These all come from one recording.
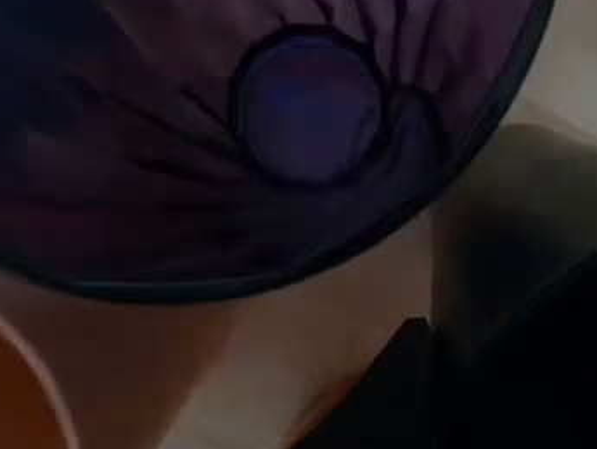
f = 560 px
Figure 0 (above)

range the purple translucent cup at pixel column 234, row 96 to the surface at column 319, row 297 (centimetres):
8
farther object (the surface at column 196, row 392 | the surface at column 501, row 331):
surface at column 196, row 392
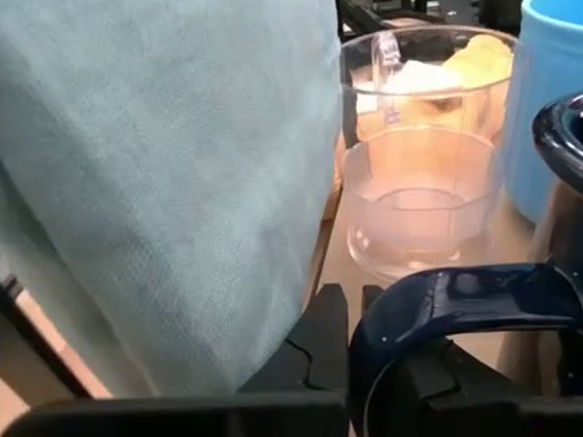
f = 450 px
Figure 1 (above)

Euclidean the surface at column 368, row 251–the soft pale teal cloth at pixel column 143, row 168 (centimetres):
15
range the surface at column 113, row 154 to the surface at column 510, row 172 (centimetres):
18
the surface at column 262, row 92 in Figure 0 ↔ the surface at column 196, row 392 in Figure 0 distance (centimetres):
12
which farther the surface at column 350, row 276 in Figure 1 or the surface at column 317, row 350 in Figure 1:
surface at column 350, row 276 in Figure 1
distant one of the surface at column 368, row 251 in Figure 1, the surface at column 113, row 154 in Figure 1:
surface at column 368, row 251 in Figure 1
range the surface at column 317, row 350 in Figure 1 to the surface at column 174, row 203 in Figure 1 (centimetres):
3
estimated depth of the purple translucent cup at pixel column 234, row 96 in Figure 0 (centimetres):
21
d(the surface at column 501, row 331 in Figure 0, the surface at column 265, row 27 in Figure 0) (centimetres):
17
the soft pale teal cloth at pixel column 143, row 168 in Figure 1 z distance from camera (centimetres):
6
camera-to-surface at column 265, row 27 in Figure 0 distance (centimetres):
21
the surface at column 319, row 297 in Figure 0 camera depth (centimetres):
21
